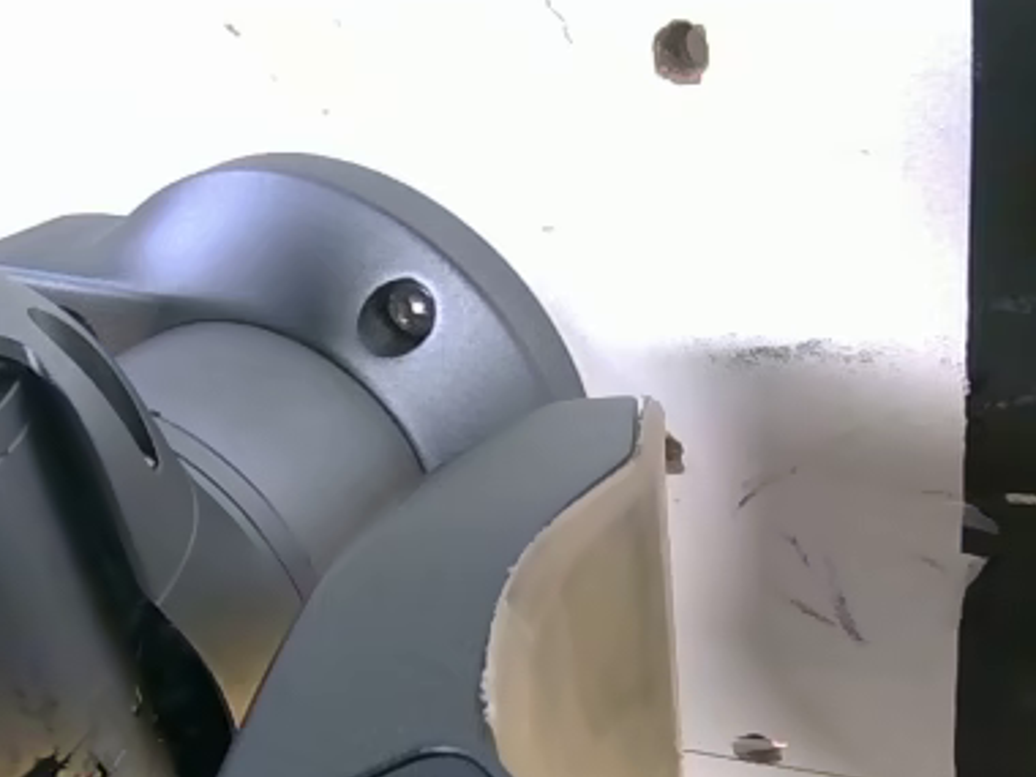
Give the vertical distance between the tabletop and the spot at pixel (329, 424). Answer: 3.3 centimetres
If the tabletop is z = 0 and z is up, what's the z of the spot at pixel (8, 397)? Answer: 9.1 centimetres
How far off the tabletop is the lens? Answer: 15.9 centimetres
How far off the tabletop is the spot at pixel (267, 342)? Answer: 2.7 centimetres
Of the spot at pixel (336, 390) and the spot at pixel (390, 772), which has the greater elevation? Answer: the spot at pixel (390, 772)
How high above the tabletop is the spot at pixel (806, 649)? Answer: 0.0 centimetres
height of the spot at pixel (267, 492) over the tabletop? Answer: 5.2 centimetres
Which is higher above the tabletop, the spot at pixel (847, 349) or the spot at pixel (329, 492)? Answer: the spot at pixel (329, 492)
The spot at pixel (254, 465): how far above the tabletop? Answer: 5.0 centimetres
